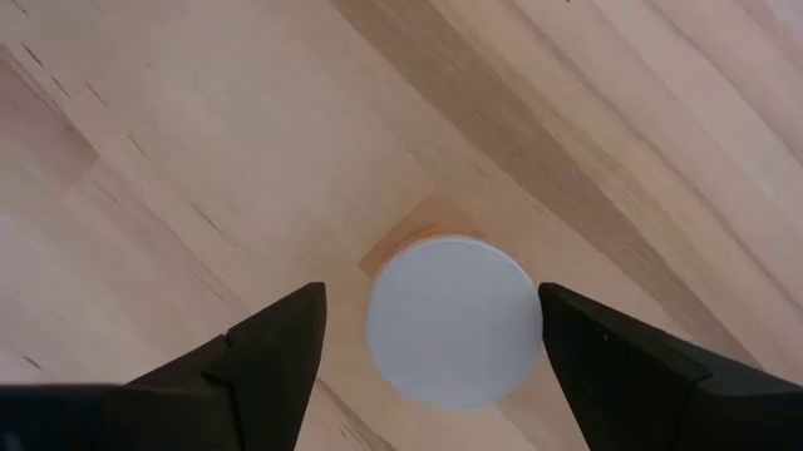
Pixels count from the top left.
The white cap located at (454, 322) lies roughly 1.0 cm from the fingertips.
